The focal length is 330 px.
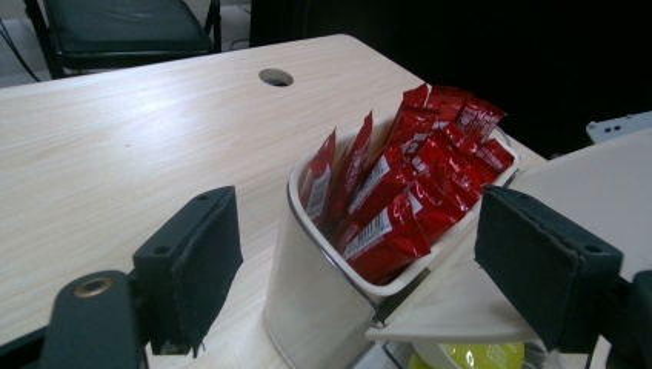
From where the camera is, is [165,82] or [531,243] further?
[165,82]

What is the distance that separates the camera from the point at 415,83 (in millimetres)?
575

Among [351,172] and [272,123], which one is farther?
[272,123]

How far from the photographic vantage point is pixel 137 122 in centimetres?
34.7

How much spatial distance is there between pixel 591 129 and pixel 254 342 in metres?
0.37

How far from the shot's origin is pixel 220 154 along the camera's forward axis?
0.34 m

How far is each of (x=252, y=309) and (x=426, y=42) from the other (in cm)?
95.0

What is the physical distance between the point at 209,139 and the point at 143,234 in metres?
0.13

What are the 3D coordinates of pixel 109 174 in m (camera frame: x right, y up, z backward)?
(-0.192, 0.009, -0.294)

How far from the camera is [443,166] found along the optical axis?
0.16 m

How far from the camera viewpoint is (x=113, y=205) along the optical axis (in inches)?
10.81

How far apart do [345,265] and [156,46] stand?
38.59 inches

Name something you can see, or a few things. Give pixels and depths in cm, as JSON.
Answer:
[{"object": "white bin", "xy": [308, 292], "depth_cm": 16.0}]

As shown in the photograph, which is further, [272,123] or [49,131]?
[272,123]

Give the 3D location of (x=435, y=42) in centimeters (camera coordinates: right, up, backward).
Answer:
(31.2, 40.5, -94.5)

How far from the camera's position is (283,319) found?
0.20 m

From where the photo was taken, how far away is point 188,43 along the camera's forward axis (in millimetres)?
936

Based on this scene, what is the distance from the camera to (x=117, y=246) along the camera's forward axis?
251 millimetres
